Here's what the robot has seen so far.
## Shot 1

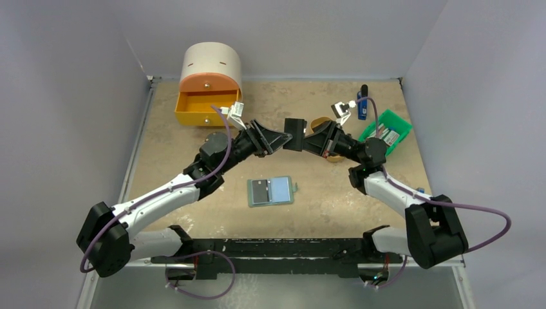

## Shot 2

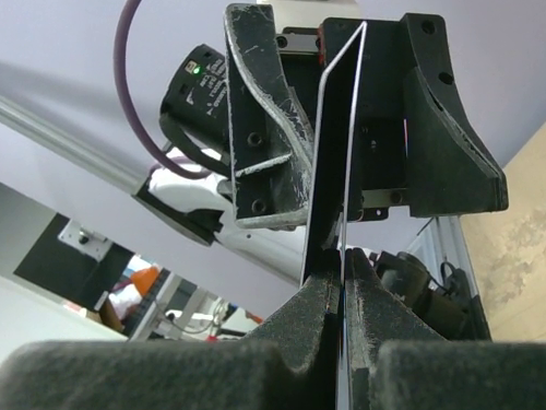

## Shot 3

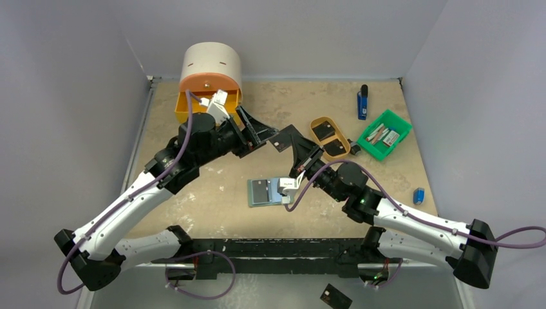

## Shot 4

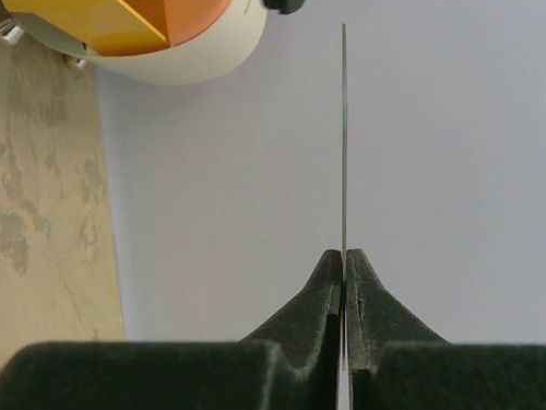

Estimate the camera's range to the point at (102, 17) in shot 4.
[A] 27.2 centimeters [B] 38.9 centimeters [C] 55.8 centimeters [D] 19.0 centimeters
B
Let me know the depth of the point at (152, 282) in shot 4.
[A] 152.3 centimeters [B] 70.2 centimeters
B
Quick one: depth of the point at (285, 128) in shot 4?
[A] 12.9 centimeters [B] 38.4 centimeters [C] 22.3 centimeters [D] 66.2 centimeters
D
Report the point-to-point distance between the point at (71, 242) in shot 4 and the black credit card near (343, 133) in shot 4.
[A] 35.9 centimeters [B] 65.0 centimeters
A
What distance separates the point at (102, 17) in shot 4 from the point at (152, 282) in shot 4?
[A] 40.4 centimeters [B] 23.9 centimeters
A
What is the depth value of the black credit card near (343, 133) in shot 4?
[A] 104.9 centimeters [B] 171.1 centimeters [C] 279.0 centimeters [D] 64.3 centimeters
D
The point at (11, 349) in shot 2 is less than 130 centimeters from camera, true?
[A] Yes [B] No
B
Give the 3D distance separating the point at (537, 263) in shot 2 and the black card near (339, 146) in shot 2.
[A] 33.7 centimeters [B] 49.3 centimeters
B
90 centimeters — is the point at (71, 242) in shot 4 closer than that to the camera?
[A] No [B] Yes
B
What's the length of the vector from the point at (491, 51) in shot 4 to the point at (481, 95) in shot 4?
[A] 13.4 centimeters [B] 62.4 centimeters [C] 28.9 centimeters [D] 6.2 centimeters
D
